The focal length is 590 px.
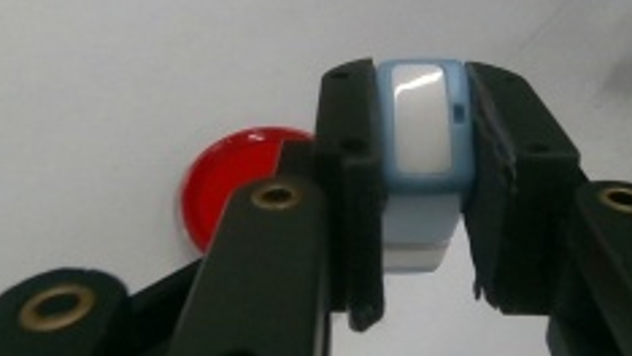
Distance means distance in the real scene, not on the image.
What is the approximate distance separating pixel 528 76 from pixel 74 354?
31.5 cm

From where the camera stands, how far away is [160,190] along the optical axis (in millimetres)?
266

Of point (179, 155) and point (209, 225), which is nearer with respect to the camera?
point (209, 225)

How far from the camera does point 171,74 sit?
1.020 feet

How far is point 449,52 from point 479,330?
171 millimetres

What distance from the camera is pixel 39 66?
30.9cm

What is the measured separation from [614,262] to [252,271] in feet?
0.136

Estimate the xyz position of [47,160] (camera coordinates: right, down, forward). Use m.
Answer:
(-0.118, -0.008, 0.274)

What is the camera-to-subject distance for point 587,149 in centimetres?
29.4

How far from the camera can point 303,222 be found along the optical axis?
0.247 ft

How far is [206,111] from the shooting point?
0.297 m

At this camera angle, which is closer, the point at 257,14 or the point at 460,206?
the point at 460,206

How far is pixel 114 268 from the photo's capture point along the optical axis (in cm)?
24.2

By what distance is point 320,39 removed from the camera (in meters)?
0.335

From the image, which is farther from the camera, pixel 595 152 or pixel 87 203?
pixel 595 152

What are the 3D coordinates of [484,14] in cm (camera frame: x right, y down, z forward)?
(10.7, -10.4, 36.0)

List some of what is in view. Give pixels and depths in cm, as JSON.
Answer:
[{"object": "small blue-and-white block", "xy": [422, 160], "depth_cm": 10.1}]

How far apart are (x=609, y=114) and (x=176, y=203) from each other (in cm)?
23.3
